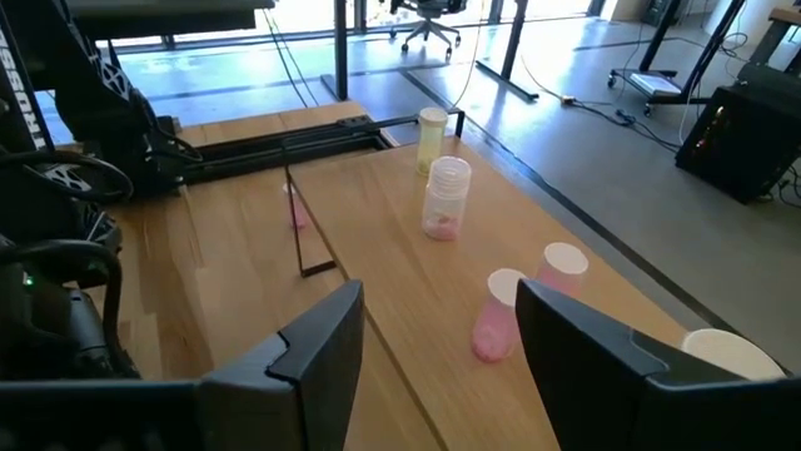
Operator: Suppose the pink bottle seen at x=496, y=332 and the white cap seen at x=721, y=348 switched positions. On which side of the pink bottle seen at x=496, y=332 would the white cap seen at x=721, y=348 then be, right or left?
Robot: Left
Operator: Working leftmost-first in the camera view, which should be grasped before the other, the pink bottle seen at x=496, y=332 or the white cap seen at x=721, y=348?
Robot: The pink bottle
